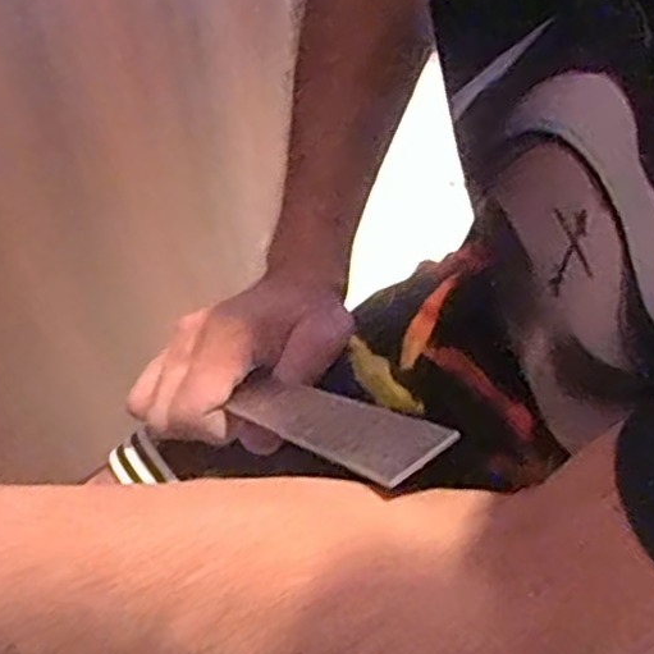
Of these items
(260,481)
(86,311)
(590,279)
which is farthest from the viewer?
(86,311)

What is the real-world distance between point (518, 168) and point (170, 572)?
212 millimetres

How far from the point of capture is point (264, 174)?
3.647 ft

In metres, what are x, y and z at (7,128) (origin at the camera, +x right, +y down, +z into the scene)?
(-0.233, -0.145, 0.635)

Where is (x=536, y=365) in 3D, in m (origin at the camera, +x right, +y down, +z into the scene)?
(0.091, 0.017, 0.371)

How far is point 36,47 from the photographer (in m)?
0.64

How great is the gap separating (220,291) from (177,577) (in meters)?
0.85

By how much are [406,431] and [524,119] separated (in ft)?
0.45

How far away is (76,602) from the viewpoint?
0.24 m

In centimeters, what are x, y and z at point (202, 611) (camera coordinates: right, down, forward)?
(-3.4, 7.7, 23.4)

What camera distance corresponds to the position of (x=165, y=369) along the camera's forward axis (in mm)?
455

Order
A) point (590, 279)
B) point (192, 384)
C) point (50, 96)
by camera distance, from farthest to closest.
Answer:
point (50, 96) > point (192, 384) > point (590, 279)

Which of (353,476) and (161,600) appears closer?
(161,600)

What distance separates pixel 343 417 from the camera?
0.34 meters

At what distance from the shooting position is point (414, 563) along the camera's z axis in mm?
238

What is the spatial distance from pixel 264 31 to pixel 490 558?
3.027 ft

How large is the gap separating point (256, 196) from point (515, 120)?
78.4 cm

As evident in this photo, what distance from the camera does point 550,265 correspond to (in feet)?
1.13

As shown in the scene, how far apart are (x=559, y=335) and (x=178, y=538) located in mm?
179

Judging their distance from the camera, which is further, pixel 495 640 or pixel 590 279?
pixel 590 279

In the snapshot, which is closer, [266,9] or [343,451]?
[343,451]

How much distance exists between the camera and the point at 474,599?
234 millimetres

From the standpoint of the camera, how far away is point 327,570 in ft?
0.77
